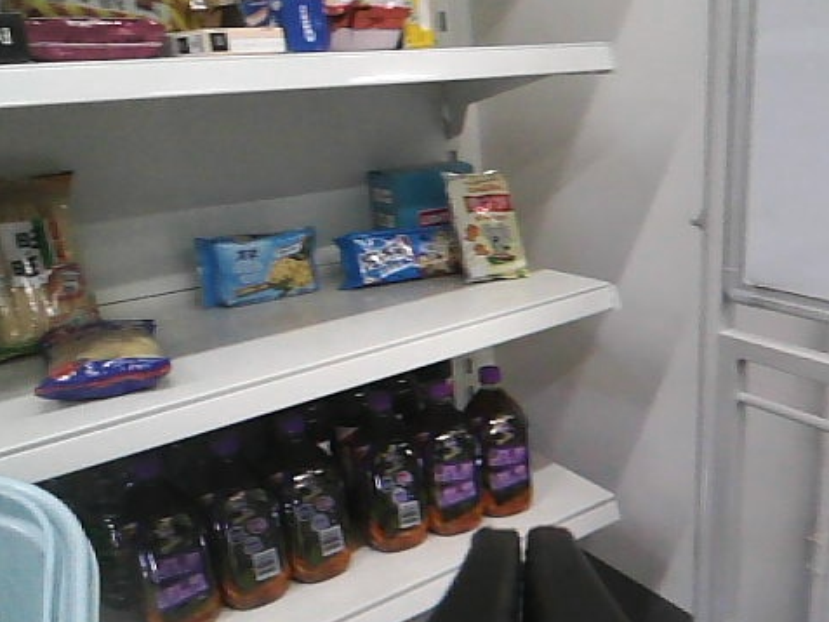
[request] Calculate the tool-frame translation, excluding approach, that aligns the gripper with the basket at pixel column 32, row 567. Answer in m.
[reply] In the gripper frame, pointing the fingers straight at the basket at pixel column 32, row 567 calls for a shift of 0.184 meters left and 0.113 meters down.
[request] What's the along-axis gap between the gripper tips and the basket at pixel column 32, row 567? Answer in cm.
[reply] Only counting the approach direction, the basket at pixel column 32, row 567 is forward of the fingertip plane by 17.8 centimeters.
